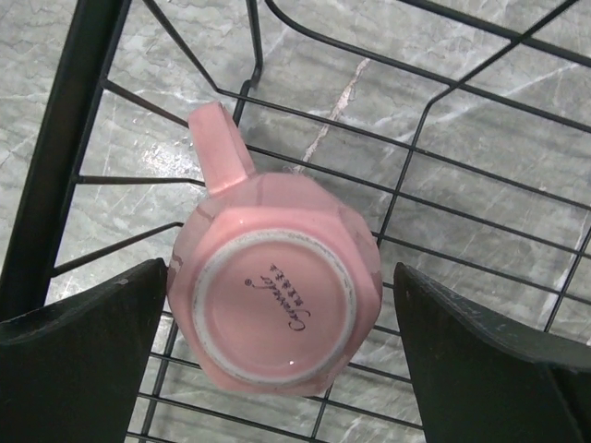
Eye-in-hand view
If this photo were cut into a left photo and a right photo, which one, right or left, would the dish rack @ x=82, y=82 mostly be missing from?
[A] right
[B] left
A
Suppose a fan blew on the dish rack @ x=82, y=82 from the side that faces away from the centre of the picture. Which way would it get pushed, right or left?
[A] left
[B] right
B
